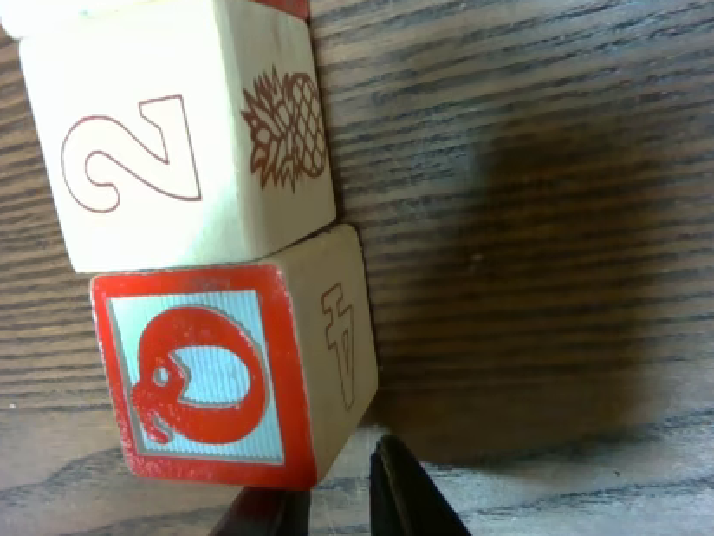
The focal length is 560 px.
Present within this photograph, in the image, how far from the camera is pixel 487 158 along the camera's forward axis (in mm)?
85

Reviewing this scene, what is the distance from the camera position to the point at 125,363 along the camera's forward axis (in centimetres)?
7.4

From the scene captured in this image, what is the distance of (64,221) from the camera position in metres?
0.071

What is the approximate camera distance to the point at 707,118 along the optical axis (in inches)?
3.00

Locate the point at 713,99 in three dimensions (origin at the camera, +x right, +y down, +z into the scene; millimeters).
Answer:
(47, -22, 75)

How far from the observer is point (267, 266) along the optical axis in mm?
66

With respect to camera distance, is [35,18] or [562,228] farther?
[562,228]

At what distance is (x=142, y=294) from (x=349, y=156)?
0.039 metres

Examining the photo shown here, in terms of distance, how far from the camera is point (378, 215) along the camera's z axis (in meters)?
0.092

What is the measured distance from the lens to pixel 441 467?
10.2 cm

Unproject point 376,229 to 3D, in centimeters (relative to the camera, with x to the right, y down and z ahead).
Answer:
(0.3, -0.6, 9.3)

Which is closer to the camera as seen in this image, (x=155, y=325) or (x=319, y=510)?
(x=155, y=325)

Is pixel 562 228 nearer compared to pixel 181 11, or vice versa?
pixel 181 11

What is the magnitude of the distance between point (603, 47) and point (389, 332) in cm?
5.4

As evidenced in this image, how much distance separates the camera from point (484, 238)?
89 millimetres

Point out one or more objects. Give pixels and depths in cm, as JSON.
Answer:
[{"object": "block", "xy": [177, 141], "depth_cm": 6.3}]

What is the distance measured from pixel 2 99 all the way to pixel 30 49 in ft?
0.168

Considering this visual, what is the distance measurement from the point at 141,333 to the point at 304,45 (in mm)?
47
